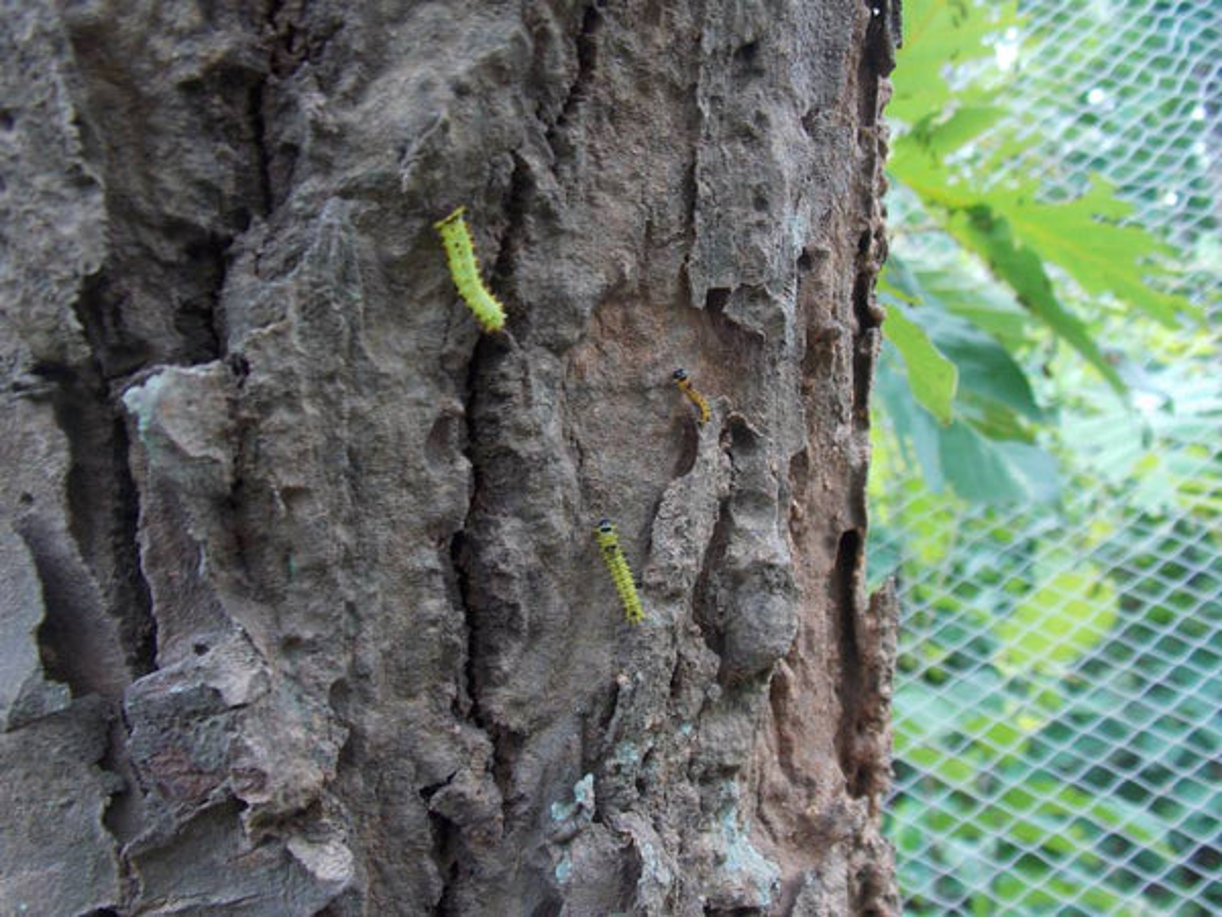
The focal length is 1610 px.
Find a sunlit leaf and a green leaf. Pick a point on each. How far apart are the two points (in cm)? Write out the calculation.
Sunlit leaf: at (921, 363), depth: about 40.5 cm
Green leaf: at (1094, 245), depth: about 51.5 cm
Gap across the image: about 8.8 cm
Depth gap = 51.5 - 40.5 = 11.0 cm
Distance = sqrt(gap across the image^2 + depth gap^2) = sqrt(8.8^2 + 11.0^2) = 14.1 cm
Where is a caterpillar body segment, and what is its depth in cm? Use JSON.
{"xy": [469, 272], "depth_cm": 26.4}
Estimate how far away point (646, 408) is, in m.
0.292
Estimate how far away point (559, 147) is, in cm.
27.7
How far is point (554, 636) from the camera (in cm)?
28.4
